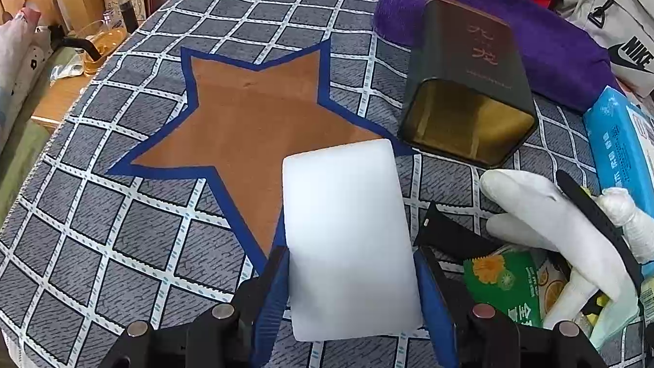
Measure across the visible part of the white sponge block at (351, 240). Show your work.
Real size ≈ 4.6 cm
Edge pixels: (289, 249), (408, 233)
Size in pixels = sqrt((408 - 289)^2 + (249 - 233)^2) = 120 px
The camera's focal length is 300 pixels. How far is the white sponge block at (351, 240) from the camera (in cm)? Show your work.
Depth = focal length * real size / size in pixels = 300 * 4.6 / 120 = 11.5 cm
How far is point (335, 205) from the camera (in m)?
0.115
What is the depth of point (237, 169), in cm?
16.9
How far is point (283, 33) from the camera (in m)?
0.240
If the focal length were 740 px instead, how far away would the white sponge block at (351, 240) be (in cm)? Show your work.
Depth = focal length * real size / size in pixels = 740 * 4.6 / 120 = 28.4 cm
